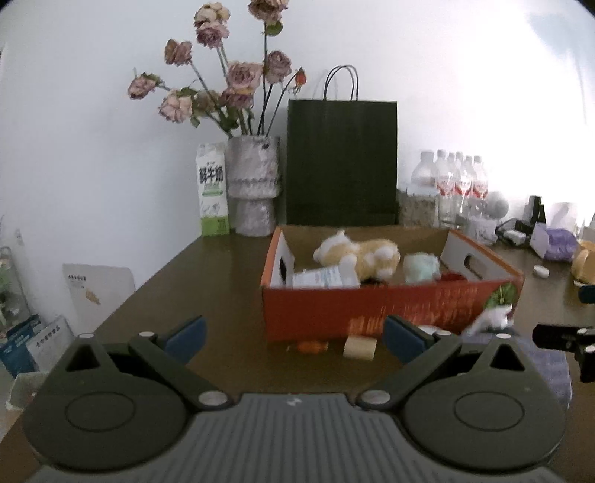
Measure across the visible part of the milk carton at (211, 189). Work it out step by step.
Real span: about 7.3 cm
Edges: (197, 190), (226, 188)
Span in pixels = sqrt((226 - 197)^2 + (190 - 188)^2) = 29 px
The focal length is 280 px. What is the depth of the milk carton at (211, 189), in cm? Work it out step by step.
Distance from the camera = focal length * real span / span in pixels = 280 * 7.3 / 29 = 70.5 cm
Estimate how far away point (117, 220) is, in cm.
81.1
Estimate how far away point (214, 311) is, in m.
0.36
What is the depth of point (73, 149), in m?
0.74
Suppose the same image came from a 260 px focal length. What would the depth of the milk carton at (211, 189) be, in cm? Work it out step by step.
Distance from the camera = focal length * real span / span in pixels = 260 * 7.3 / 29 = 65.4 cm
